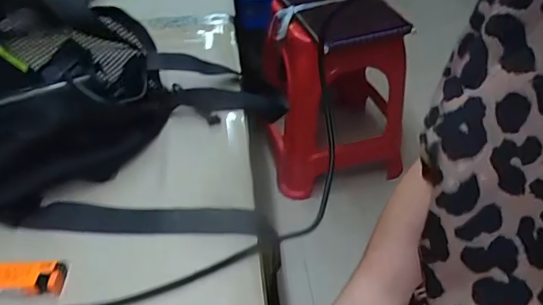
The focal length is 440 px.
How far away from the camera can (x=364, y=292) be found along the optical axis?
374 millimetres

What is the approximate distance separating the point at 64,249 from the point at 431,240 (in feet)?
0.882

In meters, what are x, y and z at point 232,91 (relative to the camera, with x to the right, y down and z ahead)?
(-0.041, -0.062, 0.458)

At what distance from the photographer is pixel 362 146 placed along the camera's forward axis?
4.202 feet

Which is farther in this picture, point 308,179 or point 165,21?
point 308,179

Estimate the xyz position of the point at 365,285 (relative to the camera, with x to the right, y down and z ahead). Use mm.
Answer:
(82, 117, 377)

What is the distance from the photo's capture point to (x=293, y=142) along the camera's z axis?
1.240m

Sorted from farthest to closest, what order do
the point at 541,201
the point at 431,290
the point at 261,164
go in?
the point at 261,164 → the point at 431,290 → the point at 541,201

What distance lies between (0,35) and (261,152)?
30.73 inches

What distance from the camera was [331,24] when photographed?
1.163 meters

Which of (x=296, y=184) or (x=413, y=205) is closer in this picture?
(x=413, y=205)

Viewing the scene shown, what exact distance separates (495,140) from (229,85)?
0.321m

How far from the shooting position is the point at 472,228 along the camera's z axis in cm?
19.3

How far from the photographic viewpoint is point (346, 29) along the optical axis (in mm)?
1178

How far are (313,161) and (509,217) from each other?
1.094 metres

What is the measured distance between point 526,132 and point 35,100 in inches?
12.70

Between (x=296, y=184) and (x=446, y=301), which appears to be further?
(x=296, y=184)

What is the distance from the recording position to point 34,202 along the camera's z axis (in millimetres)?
340

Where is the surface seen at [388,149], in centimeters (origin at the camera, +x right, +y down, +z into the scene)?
(34.9, -0.5, 131.8)

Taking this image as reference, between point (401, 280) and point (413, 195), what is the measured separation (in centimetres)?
7.4

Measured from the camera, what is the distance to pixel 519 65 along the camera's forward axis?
18.9 centimetres

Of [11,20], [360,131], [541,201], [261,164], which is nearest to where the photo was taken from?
[541,201]

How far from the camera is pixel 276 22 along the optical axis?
1.202m
